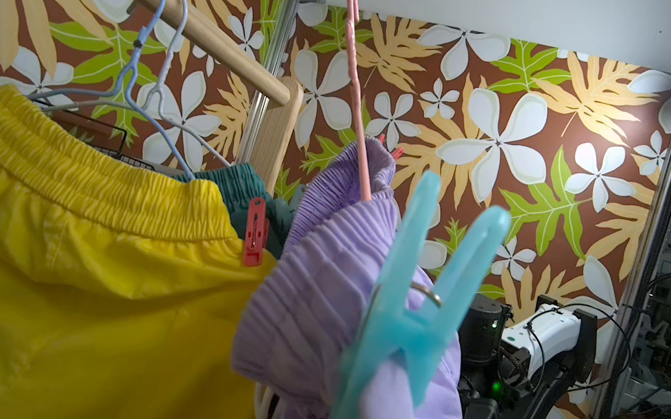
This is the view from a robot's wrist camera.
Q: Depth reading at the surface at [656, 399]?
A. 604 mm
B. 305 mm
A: A. 604 mm
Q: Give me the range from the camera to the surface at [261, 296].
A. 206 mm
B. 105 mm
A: B. 105 mm
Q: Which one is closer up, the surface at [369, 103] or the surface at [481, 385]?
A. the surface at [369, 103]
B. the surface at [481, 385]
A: B. the surface at [481, 385]
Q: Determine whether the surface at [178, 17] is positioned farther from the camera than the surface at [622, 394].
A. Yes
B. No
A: B. No
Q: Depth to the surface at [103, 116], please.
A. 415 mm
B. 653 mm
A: B. 653 mm
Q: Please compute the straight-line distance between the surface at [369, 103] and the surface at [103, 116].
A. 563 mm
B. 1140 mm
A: A. 563 mm
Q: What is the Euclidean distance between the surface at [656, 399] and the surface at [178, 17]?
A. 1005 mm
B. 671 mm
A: A. 1005 mm
